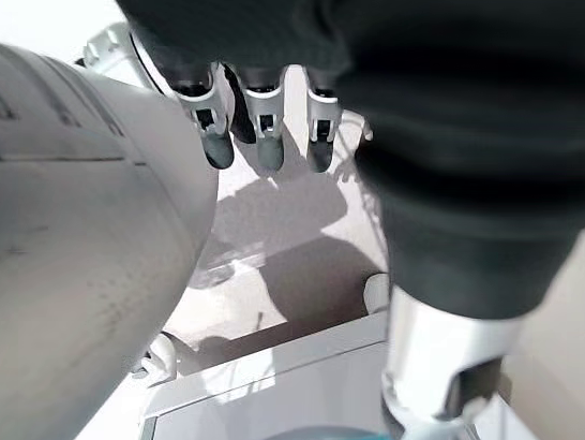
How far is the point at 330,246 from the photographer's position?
0.747 metres

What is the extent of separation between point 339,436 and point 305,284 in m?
0.350

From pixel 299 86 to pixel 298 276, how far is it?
39.4cm

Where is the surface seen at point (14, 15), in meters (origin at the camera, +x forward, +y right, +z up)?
(0.539, -0.427, 0.308)

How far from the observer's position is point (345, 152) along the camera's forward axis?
2.255ft

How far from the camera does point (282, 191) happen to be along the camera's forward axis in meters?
0.703

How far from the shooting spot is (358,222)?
73.4 cm

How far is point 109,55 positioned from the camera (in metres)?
0.255

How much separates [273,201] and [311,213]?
86 mm

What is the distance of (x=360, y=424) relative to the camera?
0.482 meters

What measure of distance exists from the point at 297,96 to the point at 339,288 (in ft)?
1.394

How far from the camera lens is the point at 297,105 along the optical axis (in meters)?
0.653

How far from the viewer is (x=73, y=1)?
0.544 m

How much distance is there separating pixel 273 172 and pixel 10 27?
1.531 ft

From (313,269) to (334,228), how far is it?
0.112 m

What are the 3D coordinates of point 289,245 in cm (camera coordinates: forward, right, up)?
(74.1, -0.9, -5.7)

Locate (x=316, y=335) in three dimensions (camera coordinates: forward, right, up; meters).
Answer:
(0.687, 0.050, -0.249)

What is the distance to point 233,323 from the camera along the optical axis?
794 mm
